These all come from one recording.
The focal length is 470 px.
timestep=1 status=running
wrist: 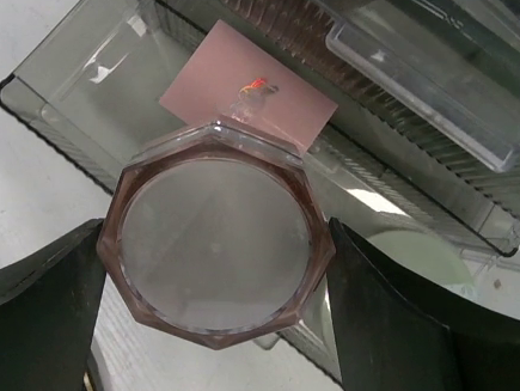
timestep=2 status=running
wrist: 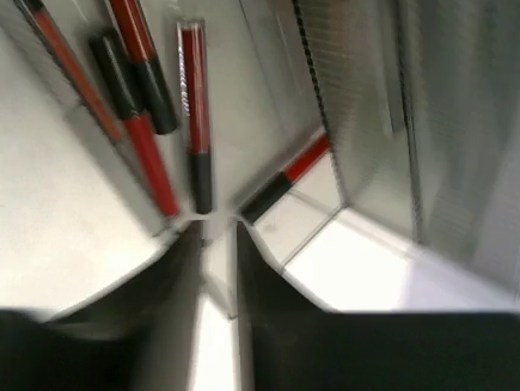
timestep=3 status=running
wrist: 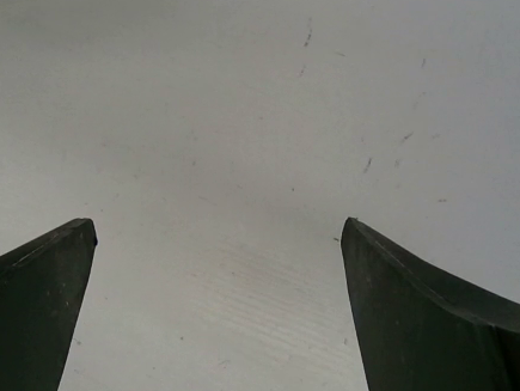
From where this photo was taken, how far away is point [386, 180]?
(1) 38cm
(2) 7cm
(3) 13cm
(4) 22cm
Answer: 1
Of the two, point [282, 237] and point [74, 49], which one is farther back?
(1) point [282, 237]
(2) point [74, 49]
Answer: 2
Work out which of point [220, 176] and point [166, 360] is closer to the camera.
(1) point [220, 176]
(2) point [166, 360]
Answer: 2
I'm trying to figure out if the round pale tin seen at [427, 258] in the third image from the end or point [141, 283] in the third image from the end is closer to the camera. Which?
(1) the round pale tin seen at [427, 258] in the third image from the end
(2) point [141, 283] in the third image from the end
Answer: 2
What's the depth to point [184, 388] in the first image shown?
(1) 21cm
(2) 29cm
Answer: 2
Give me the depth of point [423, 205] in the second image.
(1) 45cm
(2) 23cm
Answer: 2
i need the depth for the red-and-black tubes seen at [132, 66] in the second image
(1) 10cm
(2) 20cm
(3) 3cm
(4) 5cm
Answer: 2
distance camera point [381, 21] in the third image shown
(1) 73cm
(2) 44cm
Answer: 2
